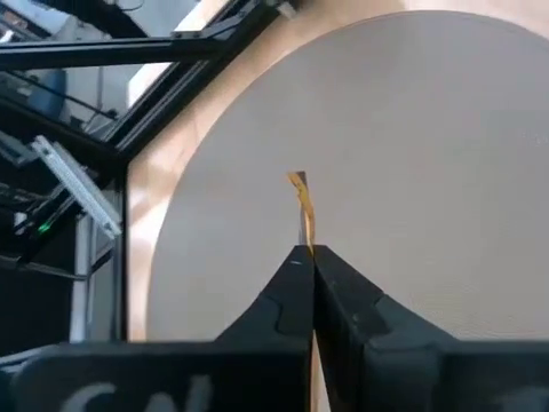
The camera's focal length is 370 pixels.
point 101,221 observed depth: 47.8 cm.
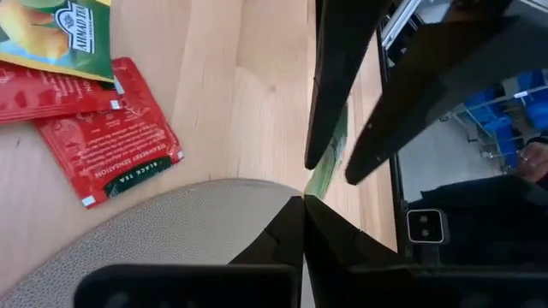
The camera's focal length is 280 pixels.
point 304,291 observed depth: 24.1 cm.
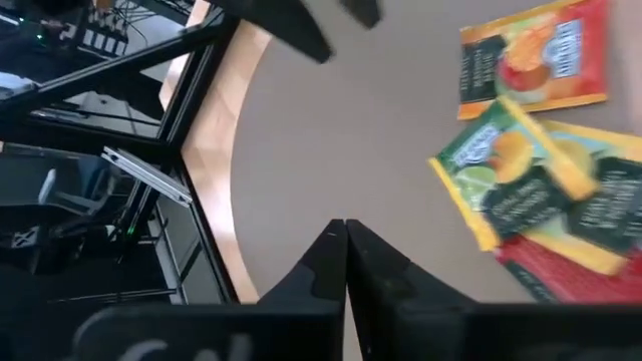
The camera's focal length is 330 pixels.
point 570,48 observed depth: 18.4 cm.
